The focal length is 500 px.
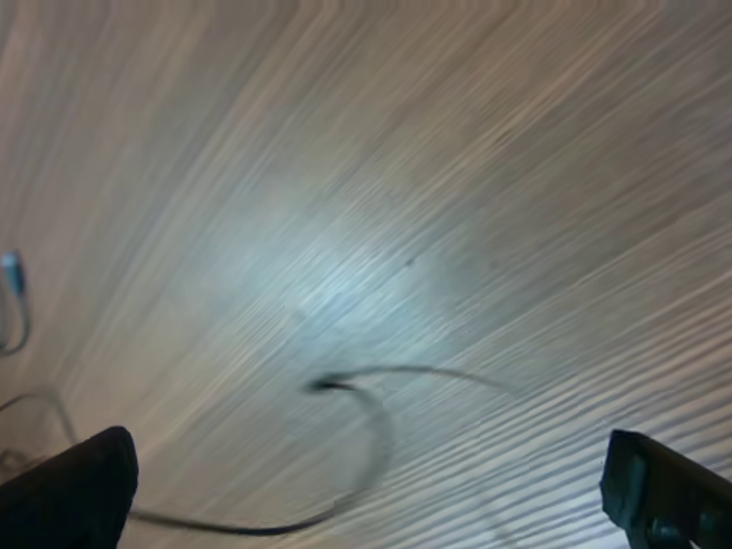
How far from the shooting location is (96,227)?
460mm

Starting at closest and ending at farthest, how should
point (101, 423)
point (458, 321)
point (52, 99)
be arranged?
point (458, 321) < point (52, 99) < point (101, 423)

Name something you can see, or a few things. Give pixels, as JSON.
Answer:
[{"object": "blurred cable", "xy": [377, 420]}]

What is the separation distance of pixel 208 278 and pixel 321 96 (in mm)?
177

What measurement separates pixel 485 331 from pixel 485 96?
0.14m

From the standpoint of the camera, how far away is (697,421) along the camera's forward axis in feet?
0.84

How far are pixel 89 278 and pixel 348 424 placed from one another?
11.83 inches

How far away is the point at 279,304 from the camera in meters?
0.38

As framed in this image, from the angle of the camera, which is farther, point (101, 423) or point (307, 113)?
point (101, 423)

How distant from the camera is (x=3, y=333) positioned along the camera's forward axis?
1.941ft

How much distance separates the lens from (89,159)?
0.44 metres

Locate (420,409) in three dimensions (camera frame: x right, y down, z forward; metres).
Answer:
(0.037, 0.092, 0.338)

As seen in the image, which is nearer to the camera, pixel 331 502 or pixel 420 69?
pixel 420 69

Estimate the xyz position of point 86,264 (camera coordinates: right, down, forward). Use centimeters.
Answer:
(-26.9, -1.0, 48.1)

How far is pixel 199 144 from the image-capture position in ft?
1.24

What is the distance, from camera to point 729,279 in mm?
236

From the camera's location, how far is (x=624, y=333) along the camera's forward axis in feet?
0.87

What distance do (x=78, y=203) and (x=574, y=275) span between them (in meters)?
0.44
